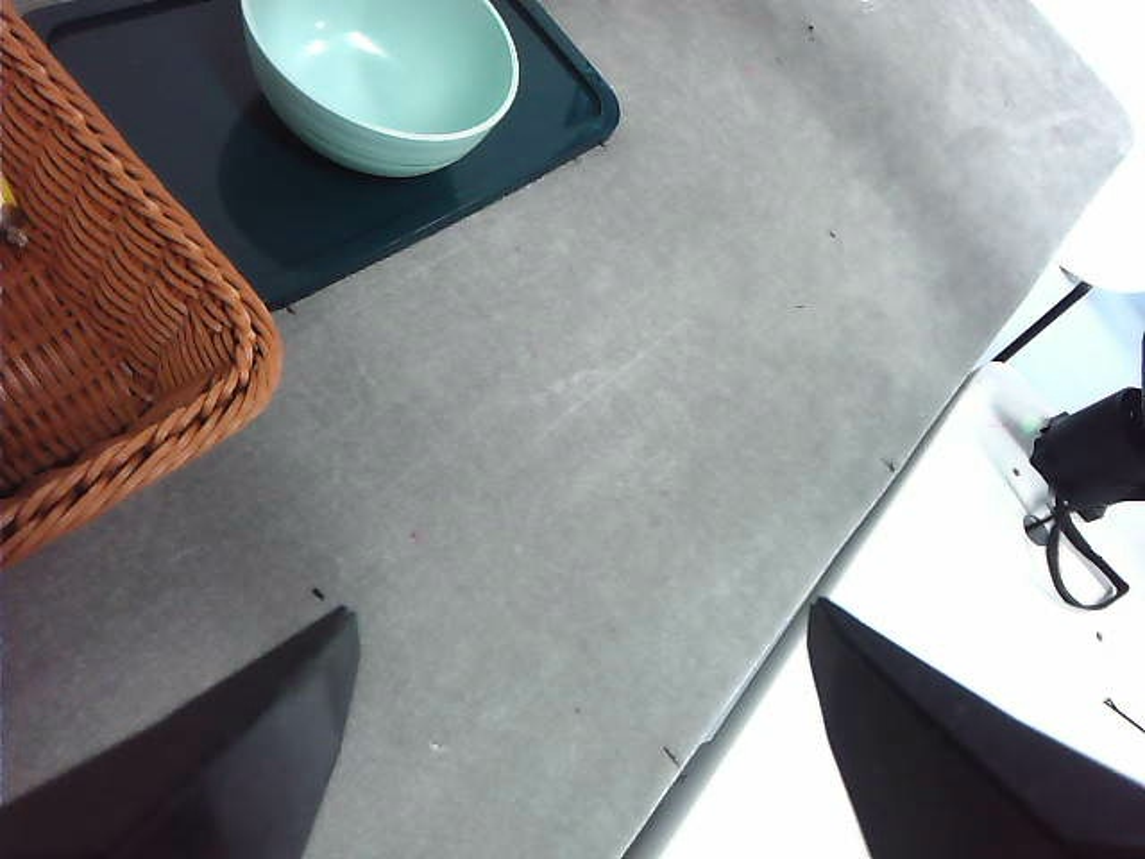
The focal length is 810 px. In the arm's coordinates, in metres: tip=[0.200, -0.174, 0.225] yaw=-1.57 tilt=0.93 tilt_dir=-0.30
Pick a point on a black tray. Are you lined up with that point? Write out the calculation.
Black tray: at (296, 219)
Where the gripper would land if lowered vertically: (381, 782)
Error right in the image ≈ -0.066 m
Error up in the image ≈ 0.227 m
Image right, in the arm's axes = (cos(yaw), sin(yaw)) = (cos(-1.57), sin(-1.57)) = (0.001, -1.000)
Image up, in the arm's axes = (-sin(yaw), cos(yaw)) = (1.000, 0.001)
Move = error right · image right + error up · image up = -0.066 · (0.001, -1.000) + 0.227 · (1.000, 0.001) = (0.227, 0.066) m
Target = tip + move = (0.200, -0.174) + (0.227, 0.066) = (0.427, -0.108) m
Distance to move = √(0.227² + 0.066²) = 0.236 m
Lined up (within 0.02 m)? 0.236 ≥ 0.02, so no
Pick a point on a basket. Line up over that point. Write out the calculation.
Basket: at (140, 353)
Where the gripper would land if lowered vertically: (381, 782)
Error right in the image ≈ -0.107 m
Error up in the image ≈ 0.138 m
Image right, in the arm's axes = (cos(yaw), sin(yaw)) = (cos(-1.57), sin(-1.57)) = (0.001, -1.000)
Image up, in the arm's axes = (-sin(yaw), cos(yaw)) = (1.000, 0.001)
Move = error right · image right + error up · image up = -0.107 · (0.001, -1.000) + 0.138 · (1.000, 0.001) = (0.138, 0.107) m
Target = tip + move = (0.200, -0.174) + (0.138, 0.107) = (0.338, -0.067) m
Distance to move = √(0.138² + 0.107²) = 0.175 m
Already lined up (within 0.02 m)? 0.175 ≥ 0.02, so no
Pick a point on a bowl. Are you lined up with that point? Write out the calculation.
Bowl: at (390, 85)
Where the gripper would land if lowered vertically: (381, 782)
Error right in the image ≈ -0.036 m
Error up in the image ≈ 0.321 m
Image right, in the arm's axes = (cos(yaw), sin(yaw)) = (cos(-1.57), sin(-1.57)) = (0.001, -1.000)
Image up, in the arm's axes = (-sin(yaw), cos(yaw)) = (1.000, 0.001)
Move = error right · image right + error up · image up = -0.036 · (0.001, -1.000) + 0.321 · (1.000, 0.001) = (0.321, 0.036) m
Target = tip + move = (0.200, -0.174) + (0.321, 0.036) = (0.521, -0.138) m
Distance to move = √(0.321² + 0.036²) = 0.323 m
Lined up (within 0.02 m)? 0.323 ≥ 0.02, so no
